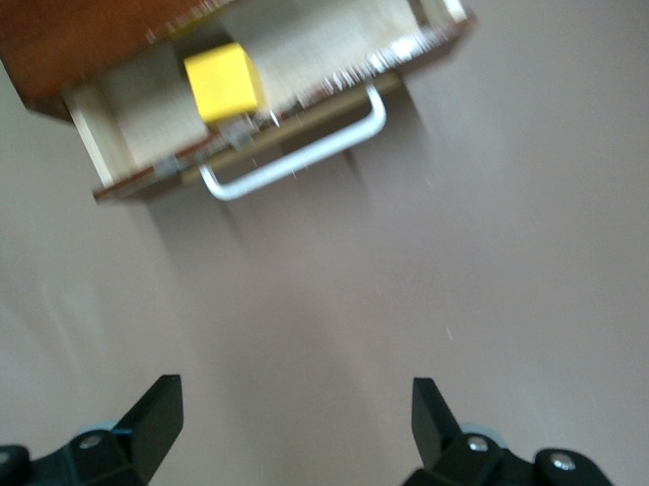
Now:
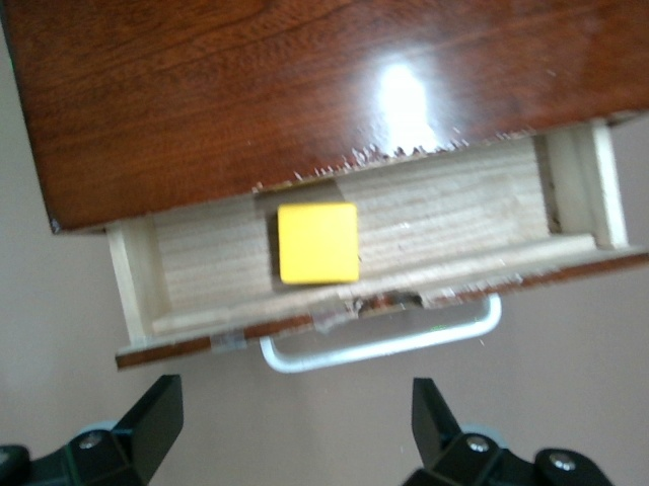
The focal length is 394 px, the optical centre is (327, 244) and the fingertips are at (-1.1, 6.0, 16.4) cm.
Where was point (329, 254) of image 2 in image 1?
[229, 87]
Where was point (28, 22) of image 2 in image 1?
out of view
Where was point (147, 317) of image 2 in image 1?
[115, 171]
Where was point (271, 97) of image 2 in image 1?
out of view
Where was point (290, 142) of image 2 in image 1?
out of view
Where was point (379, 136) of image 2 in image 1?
out of view
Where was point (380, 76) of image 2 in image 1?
out of view
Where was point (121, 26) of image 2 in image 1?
out of view
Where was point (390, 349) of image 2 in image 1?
[303, 160]
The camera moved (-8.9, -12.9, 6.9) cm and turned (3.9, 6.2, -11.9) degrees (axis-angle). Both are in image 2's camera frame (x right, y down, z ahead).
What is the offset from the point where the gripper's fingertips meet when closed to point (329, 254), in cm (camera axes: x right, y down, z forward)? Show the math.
Same point in image 1: (229, 87)
Lens distortion: small
Without the rotation = (229, 87) rotated by (-3.9, -6.2, 11.9) degrees = (218, 92)
Parallax in y = 92 - 254 = -162 px
Pixels from centre = 92 - 244 = -152 px
Depth = (focal length × move down - pixels from centre × move ahead) / parallax = (394 × (-12.9) - (-152) × 6.9) / (-162) = (-5082.6 - (-1048.8)) / (-162) = -4033.8 / (-162) = 24.9 cm
Right of the camera = (x - centre x) × depth / focal length = (329 - 327) × 24.9 / 394 = 0.1 cm
Down from the camera = (y - centre y) × depth / focal length = (254 - 244) × 24.9 / 394 = 0.6 cm
From the fingertips = (right, down, depth) - fingertips = (0.1, 0.6, 24.9) - (-1.1, 6.0, 16.4) = (1.2, -5.4, 8.5) cm
Between the fingers? no
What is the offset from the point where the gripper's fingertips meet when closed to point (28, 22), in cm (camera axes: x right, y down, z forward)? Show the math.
Same point in image 1: out of view, so can't triangulate
Depth by eye ≈ 20.8 cm
Right of the camera = (x - centre x) × depth / focal length = (28 - 327) × 20.8 / 394 = -15.8 cm
Down from the camera = (y - centre y) × depth / focal length = (22 - 244) × 20.8 / 394 = -11.7 cm
From the fingertips = (right, down, depth) - fingertips = (-15.8, -11.7, 20.8) - (-1.1, 6.0, 16.4) = (-14.7, -17.7, 4.4) cm
Between the fingers? no
